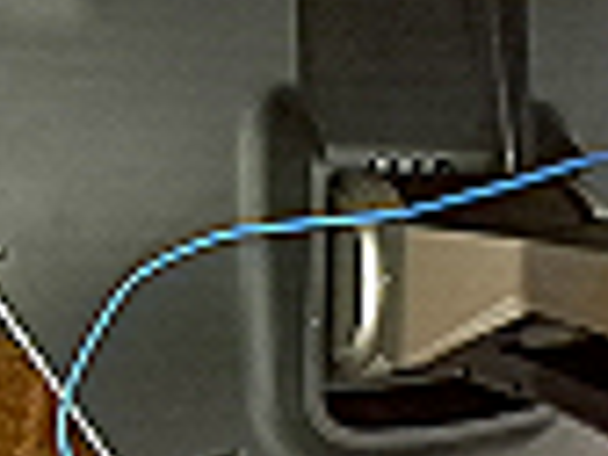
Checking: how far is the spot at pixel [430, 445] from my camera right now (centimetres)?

44.5cm

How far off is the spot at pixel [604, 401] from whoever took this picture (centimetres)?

24.9cm

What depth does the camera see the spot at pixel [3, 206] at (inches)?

14.7in

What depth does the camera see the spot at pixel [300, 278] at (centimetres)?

38.9cm

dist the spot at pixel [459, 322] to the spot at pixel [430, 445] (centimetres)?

17.4cm

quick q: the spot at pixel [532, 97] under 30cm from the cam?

no

